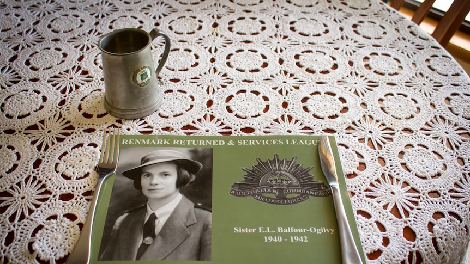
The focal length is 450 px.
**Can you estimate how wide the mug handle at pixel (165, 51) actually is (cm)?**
2.6

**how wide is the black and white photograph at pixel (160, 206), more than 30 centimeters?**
no

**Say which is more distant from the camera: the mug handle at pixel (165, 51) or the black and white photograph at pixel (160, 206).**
mug handle

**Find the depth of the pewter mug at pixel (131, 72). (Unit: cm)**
62.5

